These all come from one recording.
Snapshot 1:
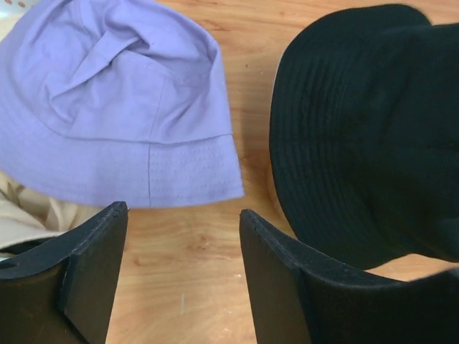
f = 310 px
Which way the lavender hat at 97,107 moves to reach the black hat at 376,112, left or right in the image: right.
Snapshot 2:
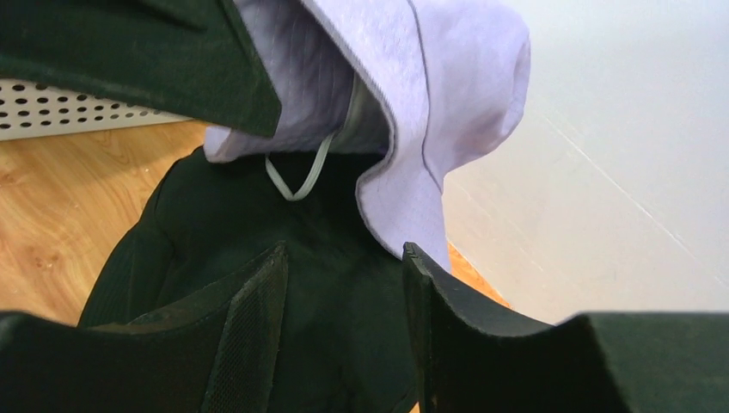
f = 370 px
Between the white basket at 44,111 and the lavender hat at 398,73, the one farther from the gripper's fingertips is the white basket.
